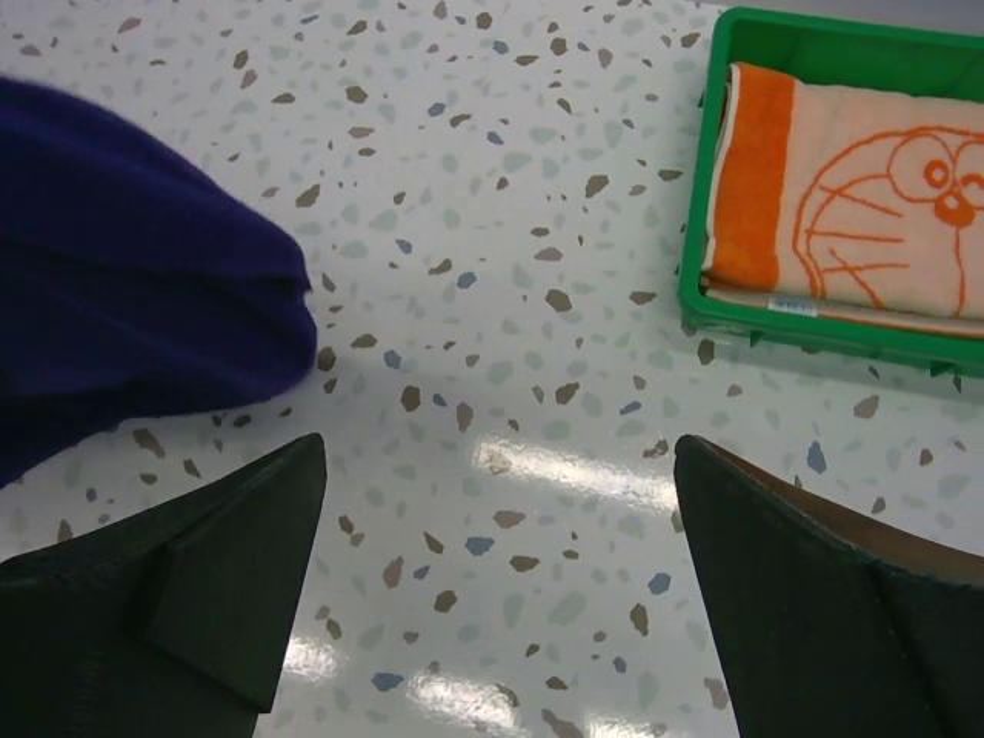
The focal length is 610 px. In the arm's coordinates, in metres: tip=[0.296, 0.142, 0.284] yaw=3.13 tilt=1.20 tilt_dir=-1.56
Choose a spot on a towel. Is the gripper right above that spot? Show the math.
Towel: at (849, 192)
Spot straight below the gripper: (525, 533)
Gap right in the picture ≈ 0.237 m
Gap up in the picture ≈ 0.236 m
Picture right, in the arm's axes = (cos(yaw), sin(yaw)) = (cos(3.13), sin(3.13)) = (-1.000, 0.012)
Picture up, in the arm's axes = (-sin(yaw), cos(yaw)) = (-0.012, -1.000)
Move = gap right * picture right + gap up * picture up = 0.237 * (-1.000, 0.012) + 0.236 * (-0.012, -1.000) = (-0.240, -0.233) m
Target = tip + move = (0.296, 0.142) + (-0.240, -0.233) = (0.056, -0.091) m
Length of the move = sqrt((-0.240)^2 + (-0.233)^2) = 0.334 m
Lined up (within 0.02 m)? 0.334 >= 0.02, so no
